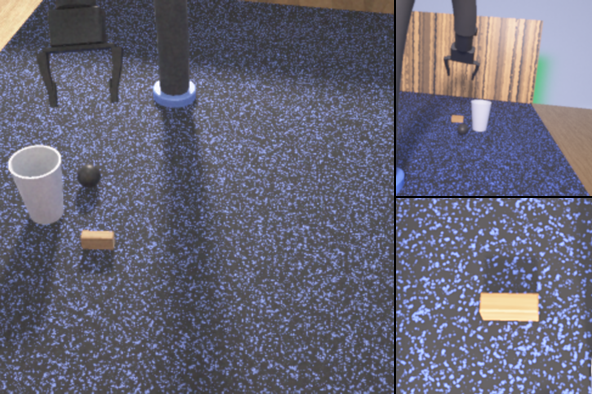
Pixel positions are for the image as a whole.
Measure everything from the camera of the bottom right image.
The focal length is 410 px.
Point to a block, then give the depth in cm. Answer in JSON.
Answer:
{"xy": [510, 307], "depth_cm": 34.1}

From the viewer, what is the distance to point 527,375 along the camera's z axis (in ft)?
1.135

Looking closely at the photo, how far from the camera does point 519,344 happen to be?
1.168 ft

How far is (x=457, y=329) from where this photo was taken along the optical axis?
0.367 meters

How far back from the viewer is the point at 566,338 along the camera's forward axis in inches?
13.91

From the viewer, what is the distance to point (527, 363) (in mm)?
350

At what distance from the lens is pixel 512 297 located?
0.344 meters

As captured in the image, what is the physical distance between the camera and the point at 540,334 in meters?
0.357

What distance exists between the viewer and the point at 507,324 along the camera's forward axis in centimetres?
36.3
